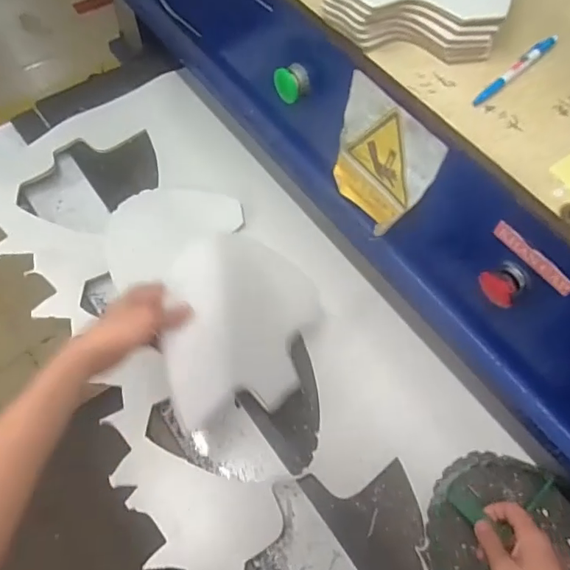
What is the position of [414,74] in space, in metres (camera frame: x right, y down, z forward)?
(0.126, -0.206, 0.482)

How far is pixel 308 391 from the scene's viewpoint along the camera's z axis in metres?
0.646

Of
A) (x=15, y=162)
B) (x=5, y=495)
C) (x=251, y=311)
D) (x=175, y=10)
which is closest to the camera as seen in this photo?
(x=5, y=495)

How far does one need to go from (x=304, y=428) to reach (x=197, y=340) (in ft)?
0.635

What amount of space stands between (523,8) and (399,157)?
0.749ft

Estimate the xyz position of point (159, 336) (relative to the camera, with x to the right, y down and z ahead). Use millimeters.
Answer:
(-134, 55, 528)

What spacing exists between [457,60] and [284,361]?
0.382 metres

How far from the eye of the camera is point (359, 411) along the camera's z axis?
2.130 feet

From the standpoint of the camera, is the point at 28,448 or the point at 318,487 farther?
the point at 318,487

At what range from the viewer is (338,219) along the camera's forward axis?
0.641 m

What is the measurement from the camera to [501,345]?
540mm

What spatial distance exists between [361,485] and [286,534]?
4.27 inches

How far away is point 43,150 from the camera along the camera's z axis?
0.841m

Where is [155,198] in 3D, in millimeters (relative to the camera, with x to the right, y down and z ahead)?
(-201, -134, 766)

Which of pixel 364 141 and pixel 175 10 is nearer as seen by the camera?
pixel 364 141

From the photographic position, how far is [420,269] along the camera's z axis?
1.894 ft

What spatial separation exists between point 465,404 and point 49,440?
0.494 metres

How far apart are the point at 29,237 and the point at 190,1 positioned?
0.418m

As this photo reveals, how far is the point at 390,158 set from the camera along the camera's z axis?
1.682 ft

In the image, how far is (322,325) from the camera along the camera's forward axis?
0.668 meters

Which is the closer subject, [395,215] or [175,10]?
[395,215]

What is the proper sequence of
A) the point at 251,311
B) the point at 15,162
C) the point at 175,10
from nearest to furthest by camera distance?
the point at 251,311
the point at 175,10
the point at 15,162

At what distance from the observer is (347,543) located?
0.581 m
